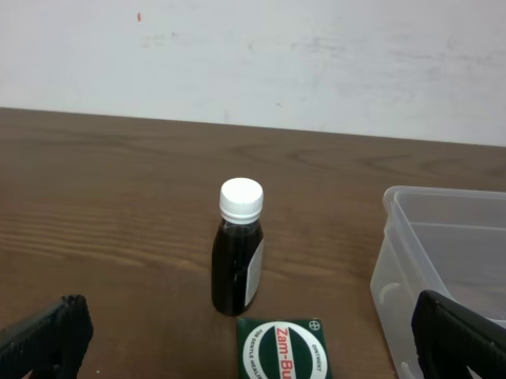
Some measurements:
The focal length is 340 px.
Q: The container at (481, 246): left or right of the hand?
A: right
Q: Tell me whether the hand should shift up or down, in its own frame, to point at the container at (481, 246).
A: down
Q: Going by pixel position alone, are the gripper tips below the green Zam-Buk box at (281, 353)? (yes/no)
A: no
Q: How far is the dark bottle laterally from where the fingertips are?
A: 0.3 centimetres left
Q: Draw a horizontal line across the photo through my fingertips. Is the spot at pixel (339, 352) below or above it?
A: below
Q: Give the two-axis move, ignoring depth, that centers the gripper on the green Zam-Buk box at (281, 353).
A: 2.6 centimetres right / 12.5 centimetres down
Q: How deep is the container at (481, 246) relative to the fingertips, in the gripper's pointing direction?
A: 18.0 centimetres
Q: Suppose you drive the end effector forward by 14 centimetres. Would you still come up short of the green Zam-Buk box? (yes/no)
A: no
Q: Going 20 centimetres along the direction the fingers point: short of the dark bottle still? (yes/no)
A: no
